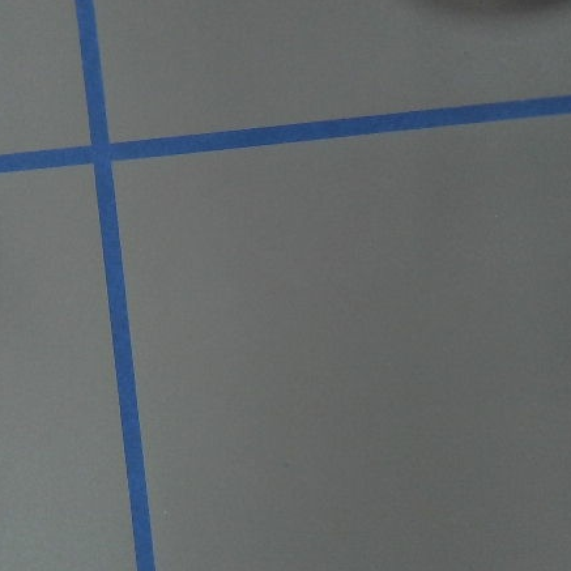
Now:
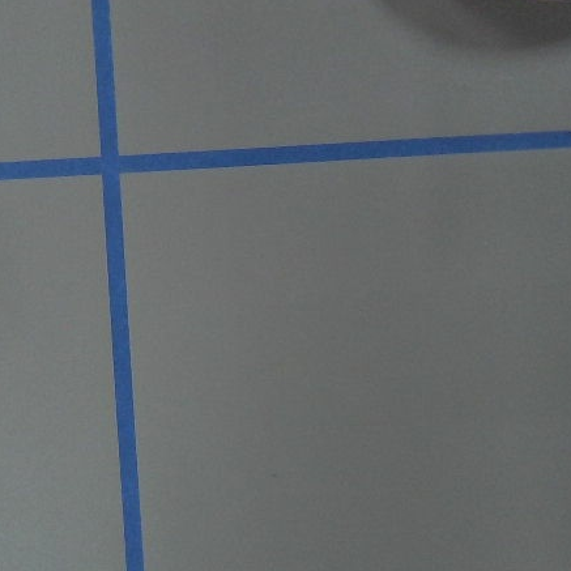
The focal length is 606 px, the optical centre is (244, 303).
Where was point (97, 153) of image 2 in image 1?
[87, 142]
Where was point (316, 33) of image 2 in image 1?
[308, 5]
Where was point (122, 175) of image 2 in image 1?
[113, 163]
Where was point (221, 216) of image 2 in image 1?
[217, 201]
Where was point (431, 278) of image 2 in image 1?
[438, 256]
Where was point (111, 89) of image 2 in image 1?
[99, 75]
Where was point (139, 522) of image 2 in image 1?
[147, 517]
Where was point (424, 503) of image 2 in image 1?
[438, 488]
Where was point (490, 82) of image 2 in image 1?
[493, 48]
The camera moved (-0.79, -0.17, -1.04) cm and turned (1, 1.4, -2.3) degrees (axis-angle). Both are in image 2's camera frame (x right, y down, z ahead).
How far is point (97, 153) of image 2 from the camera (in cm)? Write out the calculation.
Same point in image 1: (87, 142)
Lens distortion: small
Corrected for the turn = (87, 142) rotated by (-1, -1.4, 2.3) degrees = (78, 146)
Parallax in x = 78 − 97 = -19 px
Pixels from centre = 78 − 244 = -166 px
Depth = (focal length × move right − pixels from centre × move ahead) / parallax = (606 × (-0.79) − (-166) × (-1.04)) / (-19) = (-478.74 − 172.64) / (-19) = -651.38 / (-19) = 34.3 cm
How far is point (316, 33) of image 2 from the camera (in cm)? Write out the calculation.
Same point in image 1: (308, 5)
Lens distortion: small
Corrected for the turn = (308, 5) rotated by (-1, -1.4, 2.3) degrees = (304, 21)
Parallax in x = 304 − 316 = -12 px
Pixels from centre = 304 − 244 = 60 px
Depth = (focal length × move right − pixels from centre × move ahead) / parallax = (606 × (-0.79) − 60 × (-1.04)) / (-12) = (-478.74 − (-62.4)) / (-12) = -416.34 / (-12) = 34.7 cm
